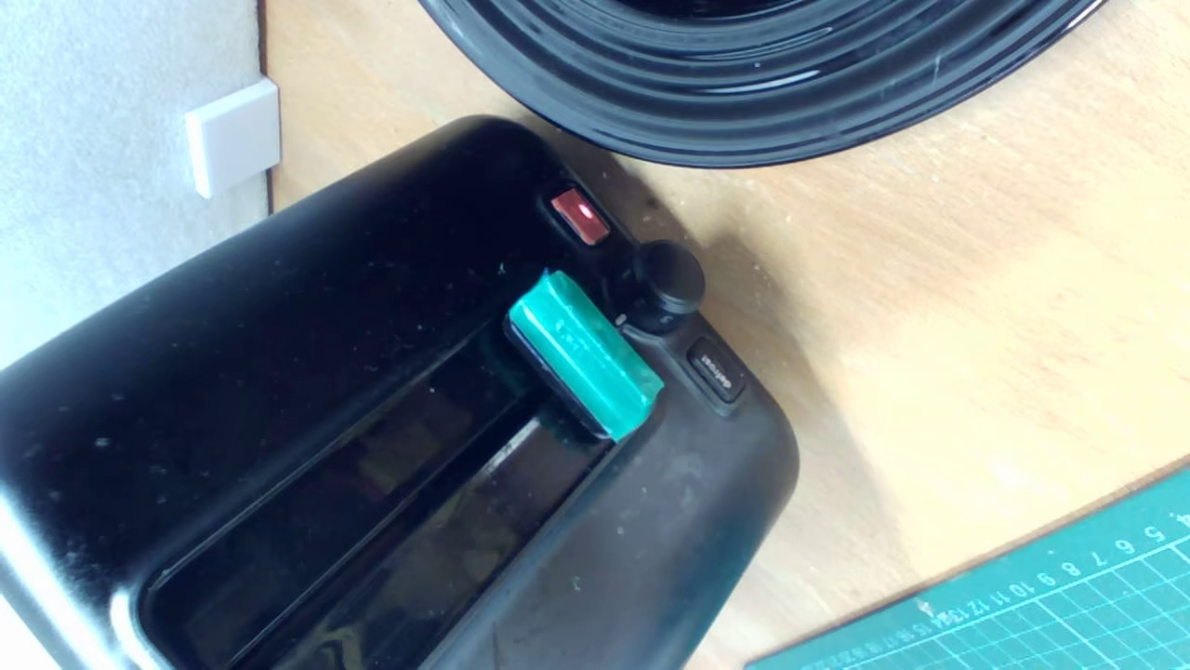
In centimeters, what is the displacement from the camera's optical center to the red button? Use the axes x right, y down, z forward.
-0.1, -6.1, 29.0
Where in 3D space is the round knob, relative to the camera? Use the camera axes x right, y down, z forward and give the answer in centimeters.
3.5, -2.8, 27.4
